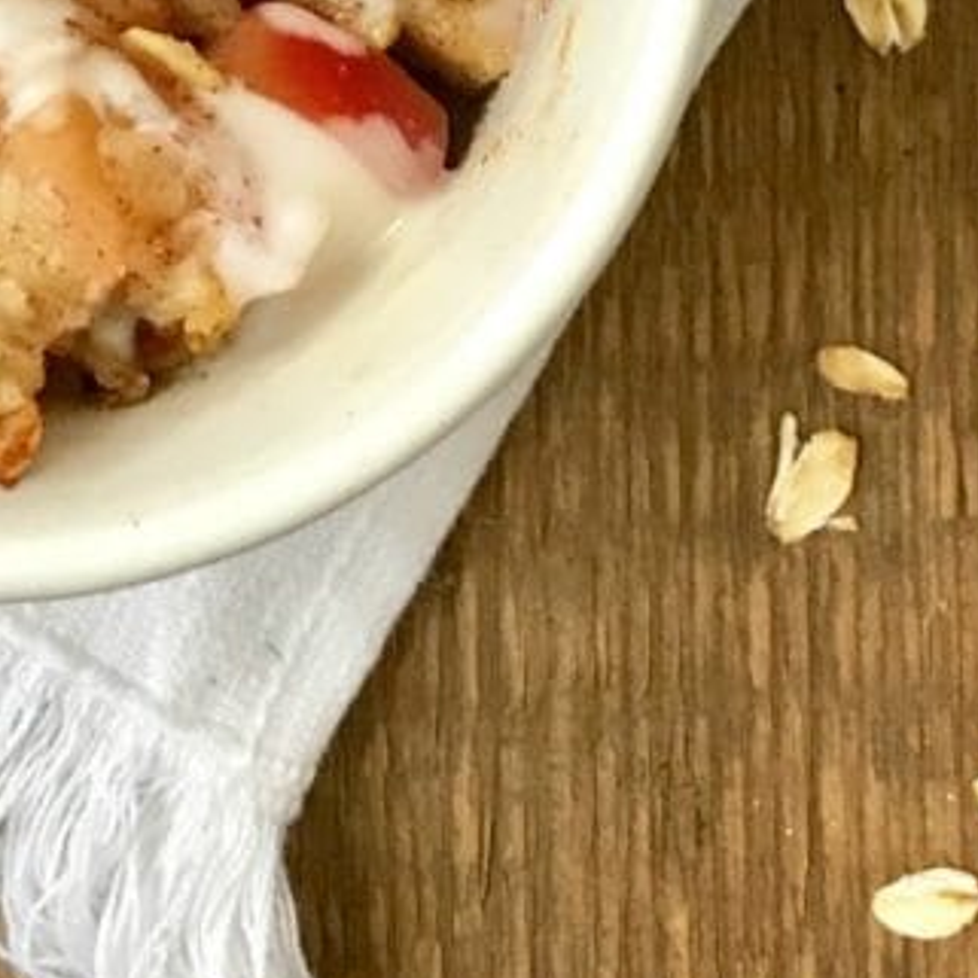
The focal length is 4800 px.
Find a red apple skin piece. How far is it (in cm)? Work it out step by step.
Location: (339, 89)
Opposite edges: (233, 22), (443, 159)
Apparent size = √((443 − 233)² + (159 − 22)²) = 251 px
True size ≈ 1.8 cm
Depth = focal length × true size / apparent size = 4800 × 1.8 / 251 = 34.4 cm
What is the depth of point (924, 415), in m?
0.398
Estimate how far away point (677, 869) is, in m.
0.400
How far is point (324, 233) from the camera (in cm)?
34.4
